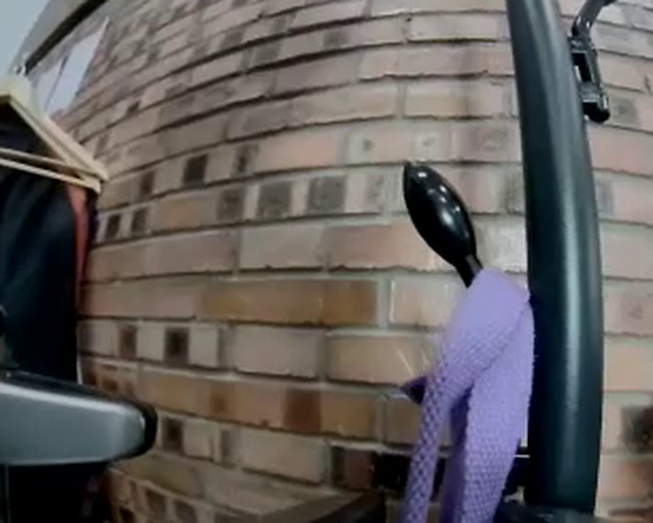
checking depth order, the spot at pixel (469, 43) or the black knob hook at (443, 217) nearer the camera? Reply in plain English.
The black knob hook at (443, 217) sits closer.

which one is more distant the spot at pixel (469, 171) or the spot at pixel (183, 107)
Reply in plain English.
The spot at pixel (183, 107), by depth.

The spot at pixel (262, 302) or the spot at pixel (579, 294), which one's closer? Reply in plain English.
The spot at pixel (579, 294) is closer to the camera.

How far does the spot at pixel (160, 443) lie from the point of view of this shot? (in centimeters) Reply in plain English.
I'd say 43.3 cm.

what is distance of the spot at pixel (556, 324) to the camera
(in centimeters) Reply in plain English.
8.8 cm.

What's the straight distance from the spot at pixel (183, 107) over to the black knob hook at (443, 217)? (in centimeters) Reply in plain English.
They're about 57.6 cm apart.

